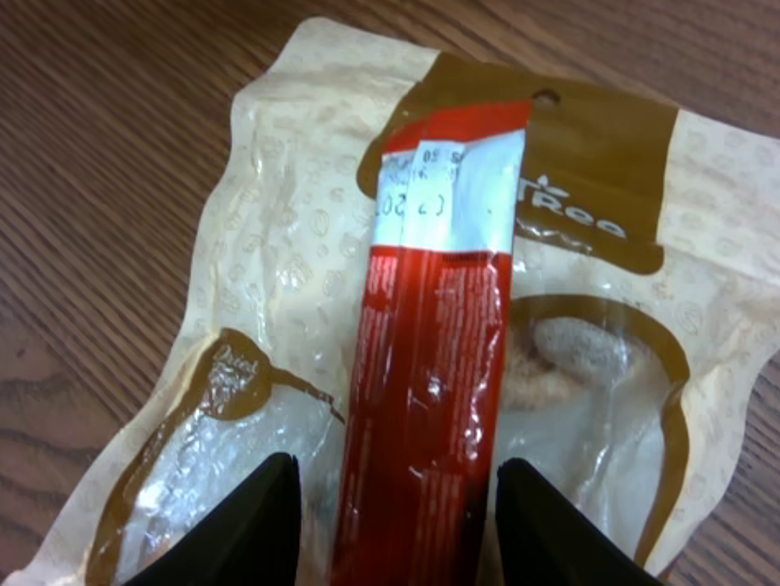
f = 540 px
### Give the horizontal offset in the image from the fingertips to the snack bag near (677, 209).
65 mm right

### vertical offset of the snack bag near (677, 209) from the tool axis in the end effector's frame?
35 mm up

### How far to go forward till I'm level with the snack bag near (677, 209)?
52 mm

